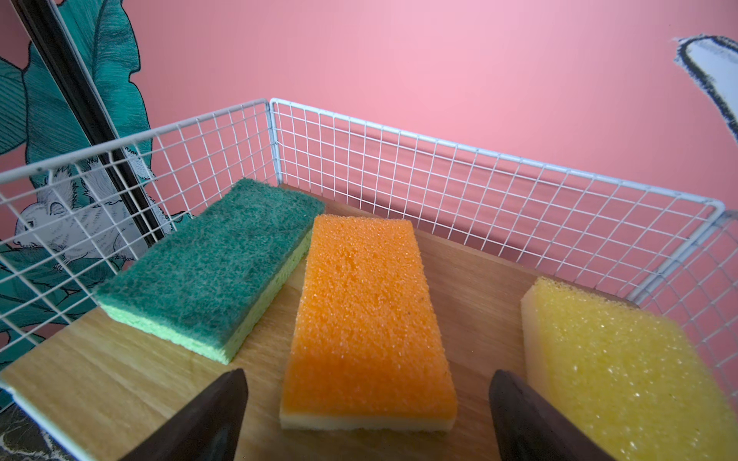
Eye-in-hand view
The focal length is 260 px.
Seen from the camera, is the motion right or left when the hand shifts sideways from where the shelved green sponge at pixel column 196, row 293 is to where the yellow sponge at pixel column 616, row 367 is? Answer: Right
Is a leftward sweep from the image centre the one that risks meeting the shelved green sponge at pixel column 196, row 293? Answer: Yes
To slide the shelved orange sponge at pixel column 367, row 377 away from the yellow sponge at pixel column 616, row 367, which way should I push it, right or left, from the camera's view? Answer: Left
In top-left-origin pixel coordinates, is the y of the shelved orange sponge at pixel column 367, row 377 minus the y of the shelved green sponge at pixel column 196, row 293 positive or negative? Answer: Positive
